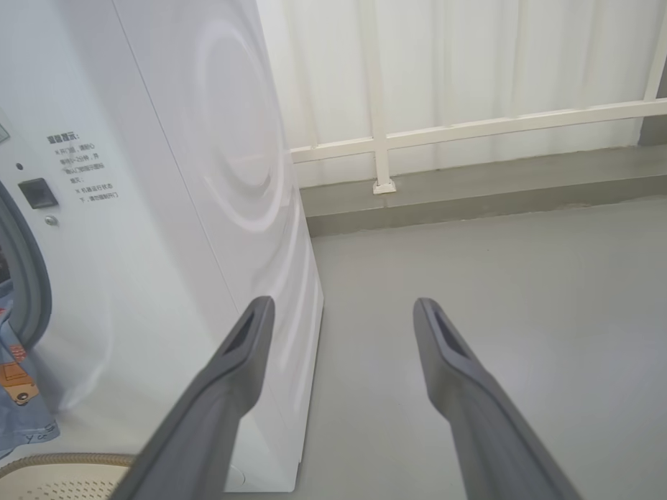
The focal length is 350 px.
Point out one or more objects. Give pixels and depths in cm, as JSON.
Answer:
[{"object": "cream rail", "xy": [520, 121], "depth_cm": 110.7}, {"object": "low step", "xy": [520, 186], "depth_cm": 108.3}]

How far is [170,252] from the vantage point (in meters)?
0.270

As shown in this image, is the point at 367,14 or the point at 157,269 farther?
the point at 367,14

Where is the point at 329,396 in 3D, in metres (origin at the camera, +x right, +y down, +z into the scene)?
(-0.008, 0.267, 0.624)

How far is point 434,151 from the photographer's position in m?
1.289

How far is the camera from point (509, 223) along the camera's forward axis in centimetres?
103.9

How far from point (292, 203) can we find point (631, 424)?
0.650 metres

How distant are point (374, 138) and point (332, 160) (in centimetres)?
19.1

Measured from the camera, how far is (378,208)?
1.132 metres

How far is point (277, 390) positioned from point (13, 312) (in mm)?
294

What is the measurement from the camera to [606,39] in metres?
0.990

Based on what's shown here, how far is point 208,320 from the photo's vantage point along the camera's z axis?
30.8 centimetres

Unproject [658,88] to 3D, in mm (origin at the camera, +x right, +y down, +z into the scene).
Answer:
(928, -465, 1006)

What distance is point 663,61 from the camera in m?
0.965

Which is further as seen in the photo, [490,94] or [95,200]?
[490,94]

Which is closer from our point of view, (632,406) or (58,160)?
(58,160)

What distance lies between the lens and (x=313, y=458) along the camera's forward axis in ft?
1.739

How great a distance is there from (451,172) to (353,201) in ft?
1.222
